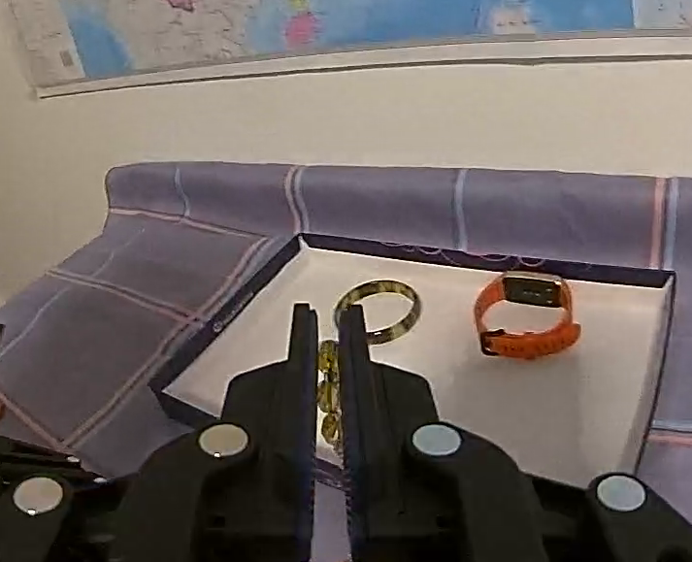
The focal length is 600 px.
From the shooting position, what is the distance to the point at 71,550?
6.5cm

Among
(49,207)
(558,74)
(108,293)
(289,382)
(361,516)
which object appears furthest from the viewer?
(49,207)

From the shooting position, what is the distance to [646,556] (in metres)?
0.06

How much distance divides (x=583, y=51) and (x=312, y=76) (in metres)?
0.24

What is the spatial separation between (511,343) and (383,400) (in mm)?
278

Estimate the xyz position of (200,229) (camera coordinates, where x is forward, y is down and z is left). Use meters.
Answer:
(0.614, -0.052, 0.153)

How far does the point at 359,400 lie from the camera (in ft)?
0.31

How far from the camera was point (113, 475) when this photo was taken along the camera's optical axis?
0.36 meters

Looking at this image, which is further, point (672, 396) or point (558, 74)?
point (558, 74)

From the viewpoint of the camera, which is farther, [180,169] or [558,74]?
[180,169]

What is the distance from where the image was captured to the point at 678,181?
38.7 cm

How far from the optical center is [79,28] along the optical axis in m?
0.64

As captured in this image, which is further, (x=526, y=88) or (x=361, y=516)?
(x=526, y=88)

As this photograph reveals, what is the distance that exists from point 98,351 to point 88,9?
0.41 m

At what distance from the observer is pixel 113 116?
70.3cm

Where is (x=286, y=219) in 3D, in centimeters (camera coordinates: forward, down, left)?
(59.0, -6.1, 5.9)

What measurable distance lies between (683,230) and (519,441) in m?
0.21

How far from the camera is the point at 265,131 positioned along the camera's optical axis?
58.1 centimetres

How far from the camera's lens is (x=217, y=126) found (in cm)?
61.4

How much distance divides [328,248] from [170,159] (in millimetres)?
309

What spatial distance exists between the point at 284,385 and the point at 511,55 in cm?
38.2

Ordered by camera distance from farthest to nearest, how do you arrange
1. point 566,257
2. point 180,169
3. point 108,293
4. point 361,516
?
point 180,169 > point 108,293 > point 566,257 > point 361,516

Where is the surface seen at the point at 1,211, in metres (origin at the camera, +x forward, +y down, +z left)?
(1.124, -0.124, 0.739)
